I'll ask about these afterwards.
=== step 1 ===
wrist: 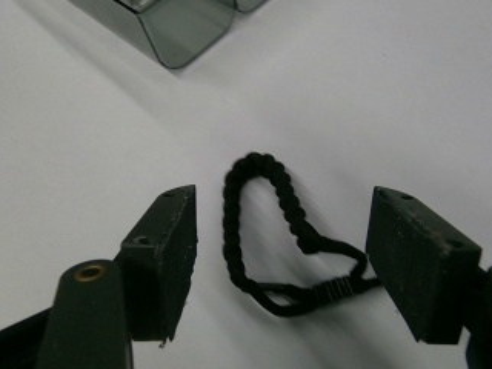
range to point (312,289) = 0.133 meters.
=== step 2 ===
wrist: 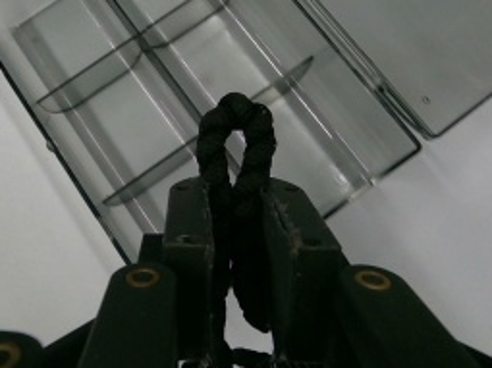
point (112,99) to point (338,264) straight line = 0.175 meters.
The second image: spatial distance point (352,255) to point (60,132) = 0.160 meters.
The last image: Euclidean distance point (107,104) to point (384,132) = 0.143 meters.
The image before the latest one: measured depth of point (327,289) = 0.132 meters.
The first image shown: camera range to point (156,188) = 0.167 meters.
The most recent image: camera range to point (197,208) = 0.084 meters.
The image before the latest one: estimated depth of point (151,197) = 0.165 meters.
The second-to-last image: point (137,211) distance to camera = 0.162 meters.
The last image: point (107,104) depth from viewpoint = 0.213 meters.
